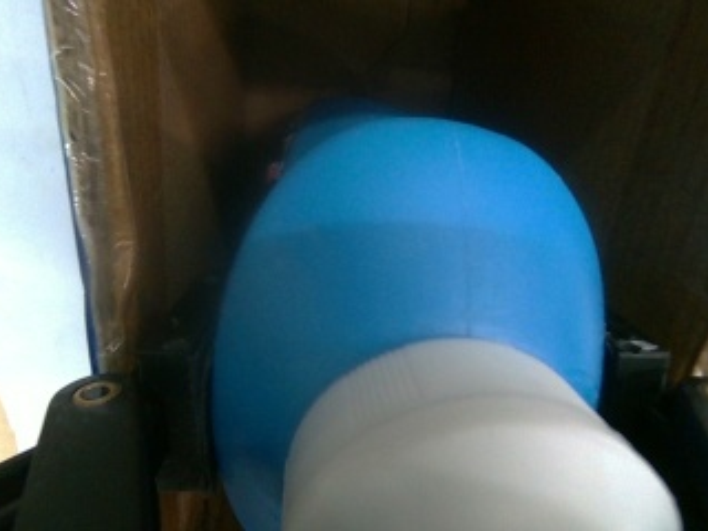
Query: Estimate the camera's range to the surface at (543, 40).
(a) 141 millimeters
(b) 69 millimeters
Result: a
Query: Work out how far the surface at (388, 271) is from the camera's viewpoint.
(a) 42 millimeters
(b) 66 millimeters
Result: b
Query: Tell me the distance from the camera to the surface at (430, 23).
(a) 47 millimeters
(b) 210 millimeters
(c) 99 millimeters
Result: b
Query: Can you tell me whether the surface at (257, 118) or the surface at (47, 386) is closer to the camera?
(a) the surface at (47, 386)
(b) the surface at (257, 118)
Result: b
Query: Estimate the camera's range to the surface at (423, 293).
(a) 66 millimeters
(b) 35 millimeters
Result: a
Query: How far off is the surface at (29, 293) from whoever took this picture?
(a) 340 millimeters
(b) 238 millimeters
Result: b
